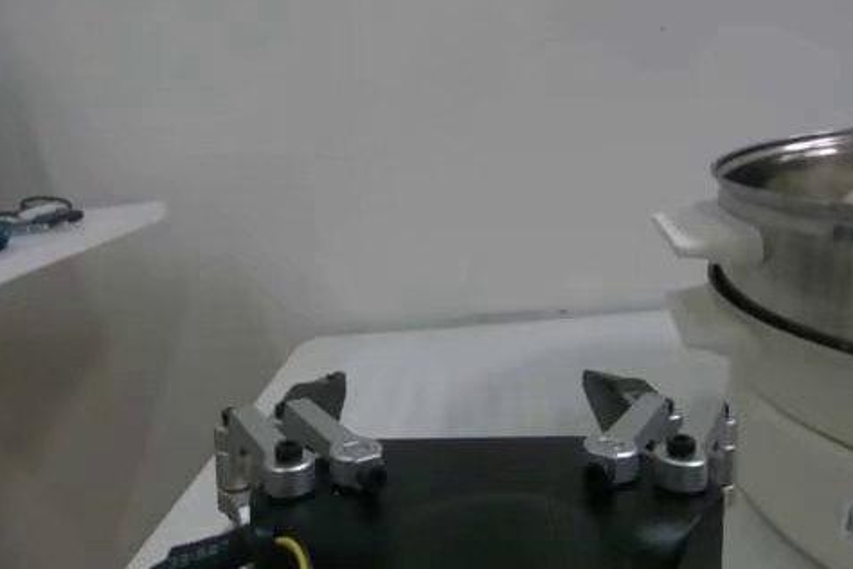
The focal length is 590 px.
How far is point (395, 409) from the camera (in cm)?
57.2
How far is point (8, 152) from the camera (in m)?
0.789
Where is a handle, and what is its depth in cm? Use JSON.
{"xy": [711, 236], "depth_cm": 32.8}
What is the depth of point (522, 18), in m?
0.661
